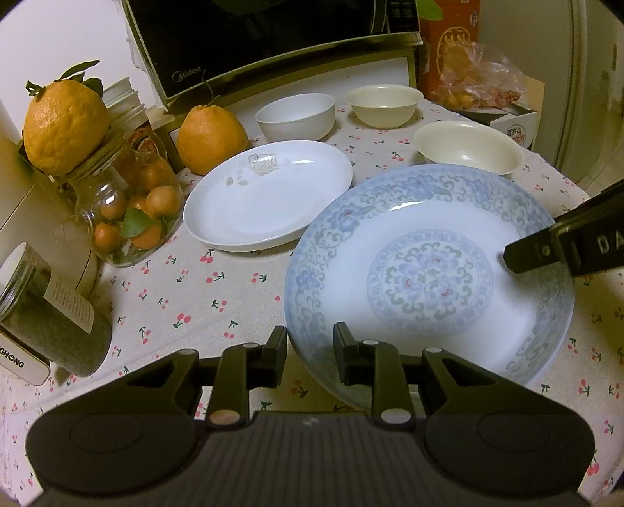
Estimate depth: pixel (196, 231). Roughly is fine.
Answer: 10 inches
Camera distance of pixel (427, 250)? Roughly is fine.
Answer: 7 inches
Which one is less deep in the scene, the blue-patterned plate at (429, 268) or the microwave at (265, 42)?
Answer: the blue-patterned plate
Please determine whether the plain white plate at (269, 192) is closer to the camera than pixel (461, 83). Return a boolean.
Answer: true
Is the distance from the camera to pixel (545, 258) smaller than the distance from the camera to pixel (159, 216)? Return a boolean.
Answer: true
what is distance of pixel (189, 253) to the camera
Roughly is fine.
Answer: 10 inches
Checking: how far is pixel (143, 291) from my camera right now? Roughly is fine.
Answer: 10 inches
